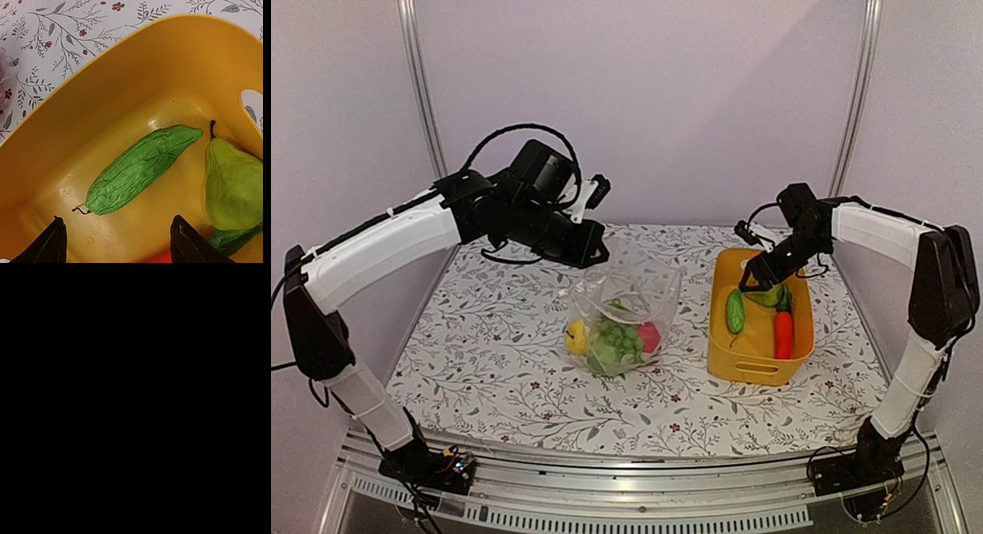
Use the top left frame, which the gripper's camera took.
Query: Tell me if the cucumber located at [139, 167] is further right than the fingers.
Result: yes
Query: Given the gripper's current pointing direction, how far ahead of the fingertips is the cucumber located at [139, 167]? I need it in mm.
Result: Still 65 mm.
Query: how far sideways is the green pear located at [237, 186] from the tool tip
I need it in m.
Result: 0.094 m to the right.
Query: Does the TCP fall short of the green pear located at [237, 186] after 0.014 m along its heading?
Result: yes
